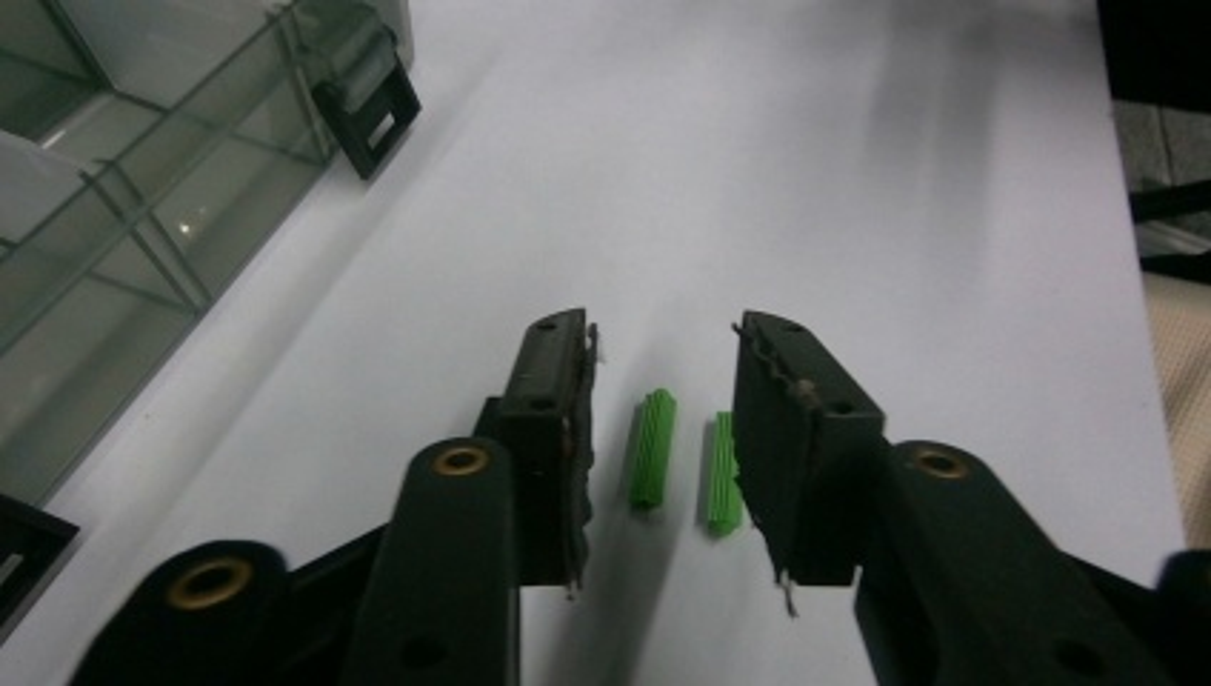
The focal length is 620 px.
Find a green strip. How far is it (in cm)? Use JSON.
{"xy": [652, 444], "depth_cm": 12.5}
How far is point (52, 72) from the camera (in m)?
0.146
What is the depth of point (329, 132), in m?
0.149
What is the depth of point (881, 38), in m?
0.218
